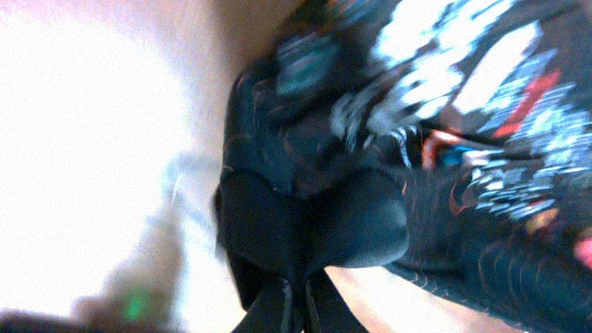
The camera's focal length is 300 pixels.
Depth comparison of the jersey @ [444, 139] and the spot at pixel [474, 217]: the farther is the spot at pixel [474, 217].
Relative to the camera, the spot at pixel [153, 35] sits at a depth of 7.7 inches.
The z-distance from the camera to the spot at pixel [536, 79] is 12.4 inches.
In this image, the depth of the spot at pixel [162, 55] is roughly 7.9 inches.
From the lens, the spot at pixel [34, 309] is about 9.3 inches away.
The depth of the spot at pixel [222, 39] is 8.3 inches.
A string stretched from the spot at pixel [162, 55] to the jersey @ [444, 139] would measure 10.6 inches.
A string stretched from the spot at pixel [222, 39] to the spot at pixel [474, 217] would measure 14.0 inches.
